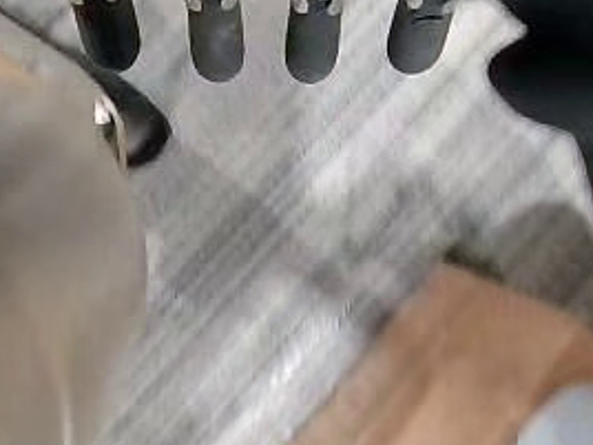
I want to know how far point (x=233, y=224) is from the camera. Reply in plain English.
Answer: I'd estimate 0.537 m.
Does point (x=34, y=14) or point (x=507, y=224) sit farther from the camera? Reply in plain English.
Answer: Point (x=507, y=224) is more distant.
Depth of point (x=240, y=313) from the viewer? Reply in plain English.
Answer: The depth is 0.552 m.
Is point (x=518, y=421) less than 1 m from the camera? (Y/N)
Answer: Y.
What depth would a depth sensor at the camera report for point (x=264, y=359)? Reply in plain English.
Answer: Approximately 0.566 m.
How far away does point (x=129, y=406) sit from the point where this was shot? Reply in plain English.
Answer: Its depth is about 0.539 m.
